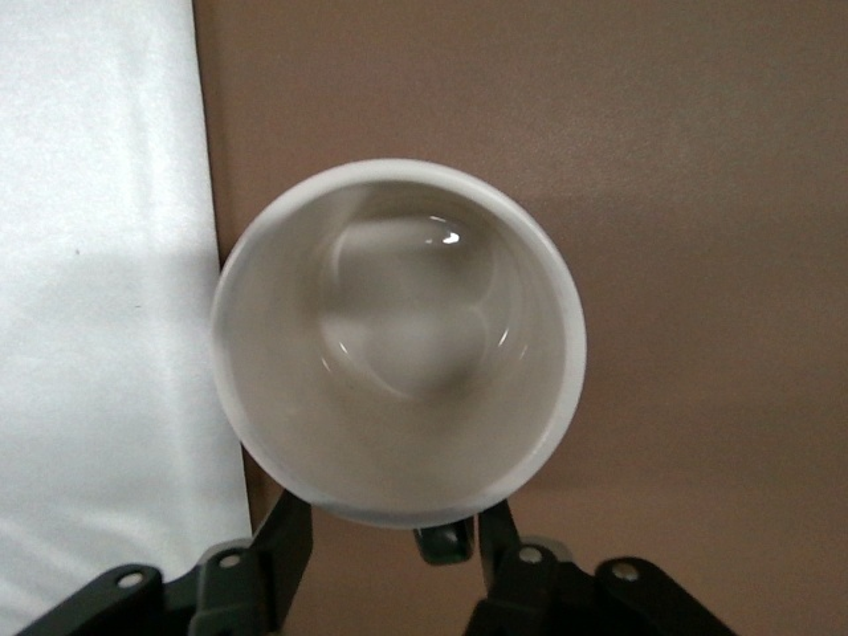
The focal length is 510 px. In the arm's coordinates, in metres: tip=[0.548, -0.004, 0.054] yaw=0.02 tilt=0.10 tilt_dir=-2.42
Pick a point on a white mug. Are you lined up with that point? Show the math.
White mug: at (399, 331)
Spot straight below the gripper: (411, 433)
Offset right in the picture ~ -0.003 m
Offset up in the picture ~ 0.047 m
Picture right, in the arm's axes = (cos(yaw), sin(yaw)) = (cos(0.02), sin(0.02)) = (1.000, 0.020)
Picture up, in the arm's axes = (-sin(yaw), cos(yaw)) = (-0.020, 1.000)
Move = offset right * picture right + offset up * picture up = -0.003 * (1.000, 0.020) + 0.047 * (-0.020, 1.000) = (-0.004, 0.047) m
Target = tip + move = (0.548, -0.004) + (-0.004, 0.047) = (0.544, 0.043) m
Distance to move = sqrt((-0.004)**2 + 0.047**2) = 0.047 m
Lined up (within 0.02 m)? 0.047 >= 0.02, so no
